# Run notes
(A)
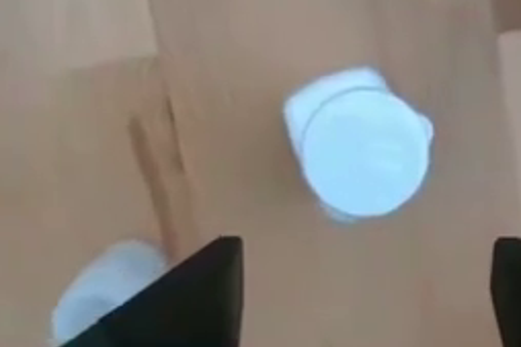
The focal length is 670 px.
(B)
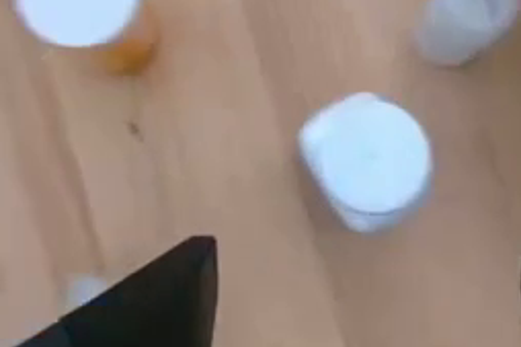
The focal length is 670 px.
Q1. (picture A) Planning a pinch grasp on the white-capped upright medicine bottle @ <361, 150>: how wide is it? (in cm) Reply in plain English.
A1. Measured across, the white-capped upright medicine bottle @ <361, 150> comes to 4.1 centimetres.

